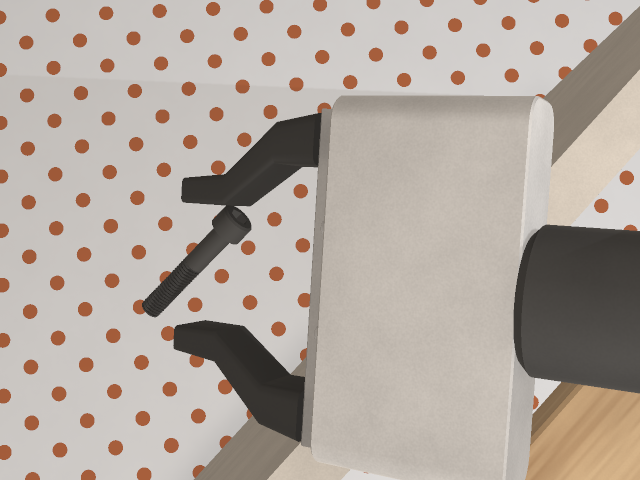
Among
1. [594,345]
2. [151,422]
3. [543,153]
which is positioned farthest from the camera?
[151,422]

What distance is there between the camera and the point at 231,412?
1.126 metres

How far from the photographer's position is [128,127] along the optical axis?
1157 millimetres

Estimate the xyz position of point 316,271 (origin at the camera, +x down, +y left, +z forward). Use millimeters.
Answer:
(10, 1, 280)

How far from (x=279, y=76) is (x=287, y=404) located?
36.34 inches

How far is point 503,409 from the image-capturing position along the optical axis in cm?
24.7

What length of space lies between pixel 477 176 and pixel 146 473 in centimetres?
96.7

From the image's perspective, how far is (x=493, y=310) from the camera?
0.813 ft

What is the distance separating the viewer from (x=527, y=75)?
1161 millimetres

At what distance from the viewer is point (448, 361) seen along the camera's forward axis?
25.4 centimetres

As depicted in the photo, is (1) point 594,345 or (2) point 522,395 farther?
(2) point 522,395

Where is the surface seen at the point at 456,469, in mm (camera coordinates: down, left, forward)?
(68, -40, 254)

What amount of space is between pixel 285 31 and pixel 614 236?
0.978 meters

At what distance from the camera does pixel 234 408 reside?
44.35 inches

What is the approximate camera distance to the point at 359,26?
3.829 feet

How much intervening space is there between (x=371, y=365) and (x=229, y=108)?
929 millimetres

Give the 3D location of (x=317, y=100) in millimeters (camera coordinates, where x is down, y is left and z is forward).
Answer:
(-188, 3, 1159)

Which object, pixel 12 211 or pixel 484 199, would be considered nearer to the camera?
pixel 484 199

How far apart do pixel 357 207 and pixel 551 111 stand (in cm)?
6.6

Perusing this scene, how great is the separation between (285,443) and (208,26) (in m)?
0.893

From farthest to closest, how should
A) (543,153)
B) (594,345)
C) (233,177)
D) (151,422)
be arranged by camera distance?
(151,422), (233,177), (543,153), (594,345)

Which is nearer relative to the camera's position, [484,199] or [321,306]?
[484,199]

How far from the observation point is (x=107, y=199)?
3.769ft
